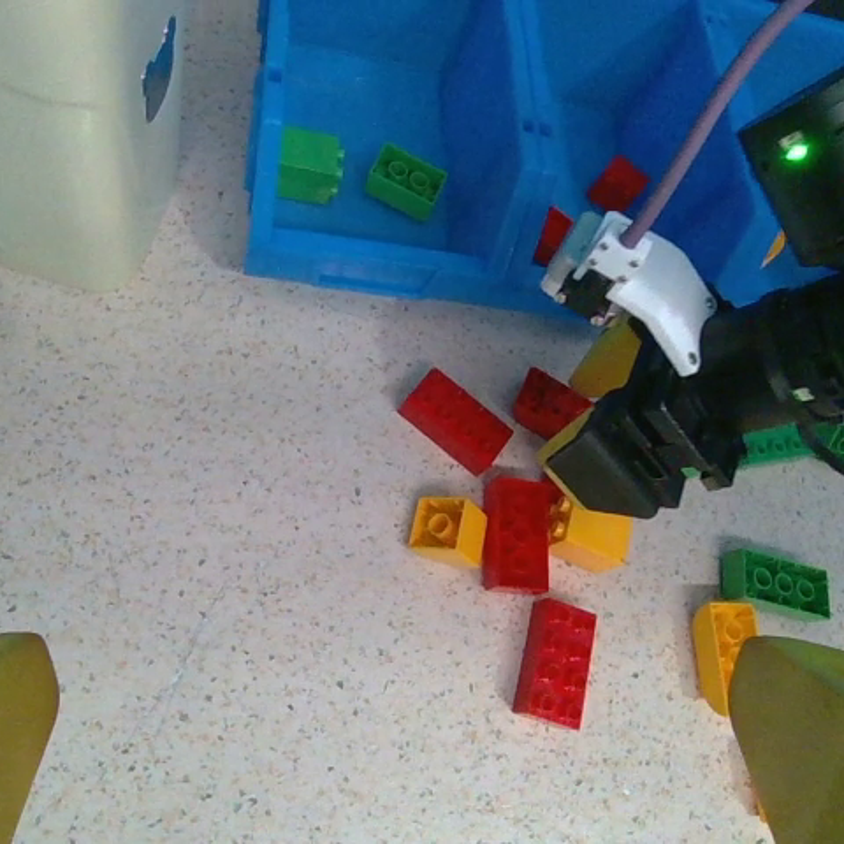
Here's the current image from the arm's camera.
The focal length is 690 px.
To grab the green brick @ [788, 588], do I steer left or right? Use a full sentence. Horizontally, the green brick @ [788, 588] is offset from the gripper to the right.
Before approaching the green lego @ [405, 183], how far must I move horizontally and vertically to be lined up (mm)? Use a full sentence. Along its own axes, the gripper should go toward the green lego @ [405, 183] by 8 mm to the right and 5 mm up.
How far ahead of the fingertips is the green lego @ [405, 183], measured along the gripper's pointing direction (mm)? Use a full sentence. In the pointing direction, the distance still to close between the jaws and the green lego @ [405, 183] is 420 mm.
